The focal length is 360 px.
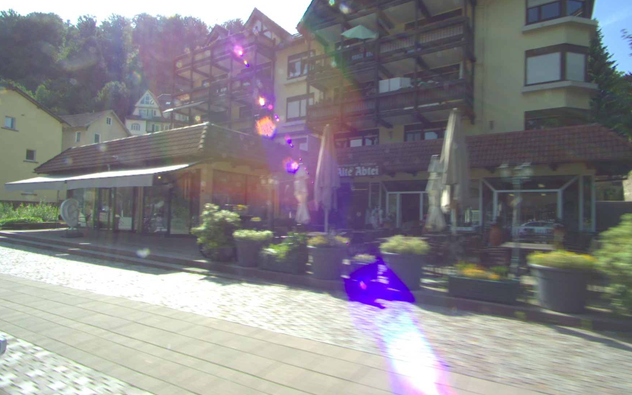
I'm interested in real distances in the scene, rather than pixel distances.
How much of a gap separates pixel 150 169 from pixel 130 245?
285cm

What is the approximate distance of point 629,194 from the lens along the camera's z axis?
28.2 meters

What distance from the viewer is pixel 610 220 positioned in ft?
59.2

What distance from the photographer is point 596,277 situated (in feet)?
15.8

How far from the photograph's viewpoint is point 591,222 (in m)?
14.3

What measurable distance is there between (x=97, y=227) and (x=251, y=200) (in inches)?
310

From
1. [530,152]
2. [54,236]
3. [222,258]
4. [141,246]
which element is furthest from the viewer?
[54,236]

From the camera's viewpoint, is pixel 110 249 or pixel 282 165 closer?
pixel 110 249

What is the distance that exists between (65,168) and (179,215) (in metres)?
7.16

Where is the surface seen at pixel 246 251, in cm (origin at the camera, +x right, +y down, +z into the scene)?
(-159, 117, 808)

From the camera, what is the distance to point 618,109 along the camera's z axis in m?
39.1

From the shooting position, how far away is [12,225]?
18.6m

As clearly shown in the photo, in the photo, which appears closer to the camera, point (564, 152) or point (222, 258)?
point (222, 258)

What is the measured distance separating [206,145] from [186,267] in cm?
520

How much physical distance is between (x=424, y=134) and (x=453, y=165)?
9.37 meters

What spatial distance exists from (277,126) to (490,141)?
14.2 meters

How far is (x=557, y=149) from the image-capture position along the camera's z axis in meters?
12.6

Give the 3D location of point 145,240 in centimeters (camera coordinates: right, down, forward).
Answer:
(-642, 156, 1350)

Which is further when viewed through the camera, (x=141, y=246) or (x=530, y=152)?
(x=530, y=152)

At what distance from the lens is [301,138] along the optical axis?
23.1 m

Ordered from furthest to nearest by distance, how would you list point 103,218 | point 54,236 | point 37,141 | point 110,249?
point 37,141 > point 103,218 > point 54,236 > point 110,249

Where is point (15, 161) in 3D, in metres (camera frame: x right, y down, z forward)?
(-34.31, -3.89, 41.25)

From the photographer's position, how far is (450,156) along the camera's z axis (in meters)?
9.87
